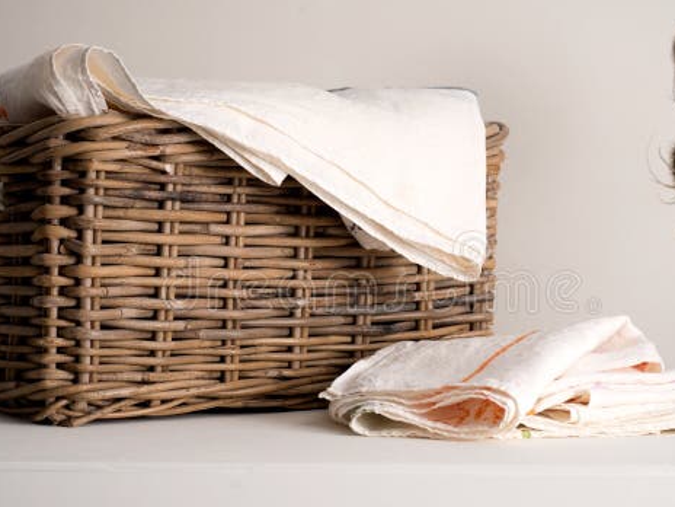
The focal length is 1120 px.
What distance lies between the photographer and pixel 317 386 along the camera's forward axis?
0.84 metres

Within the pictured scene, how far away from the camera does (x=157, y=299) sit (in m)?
0.77

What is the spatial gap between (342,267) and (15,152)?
246mm

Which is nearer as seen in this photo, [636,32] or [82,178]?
[82,178]

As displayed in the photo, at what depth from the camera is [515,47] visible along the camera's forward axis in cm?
127

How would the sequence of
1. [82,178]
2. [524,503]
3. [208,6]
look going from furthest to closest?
[208,6]
[82,178]
[524,503]

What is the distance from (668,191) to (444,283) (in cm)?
47

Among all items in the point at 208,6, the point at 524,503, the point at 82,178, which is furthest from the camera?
the point at 208,6

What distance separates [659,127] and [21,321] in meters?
0.79

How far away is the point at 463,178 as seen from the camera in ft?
2.72

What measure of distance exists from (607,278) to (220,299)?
2.06 ft

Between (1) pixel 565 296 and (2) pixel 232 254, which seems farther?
(1) pixel 565 296

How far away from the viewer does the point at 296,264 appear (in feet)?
2.67

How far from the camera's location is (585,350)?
770 millimetres

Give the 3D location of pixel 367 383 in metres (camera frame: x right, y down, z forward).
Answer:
(0.02, 0.09, 0.77)

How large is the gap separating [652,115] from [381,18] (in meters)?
0.33

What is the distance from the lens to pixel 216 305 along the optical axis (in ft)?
2.59

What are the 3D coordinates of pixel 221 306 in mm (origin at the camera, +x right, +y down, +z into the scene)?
(-81, 37, 791)

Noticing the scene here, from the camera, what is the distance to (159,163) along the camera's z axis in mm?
754

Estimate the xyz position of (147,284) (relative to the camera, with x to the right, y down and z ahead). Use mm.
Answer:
(-128, 21, 761)

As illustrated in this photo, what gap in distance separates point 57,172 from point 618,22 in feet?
2.51

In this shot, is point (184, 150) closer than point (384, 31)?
Yes

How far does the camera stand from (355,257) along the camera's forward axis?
844 millimetres
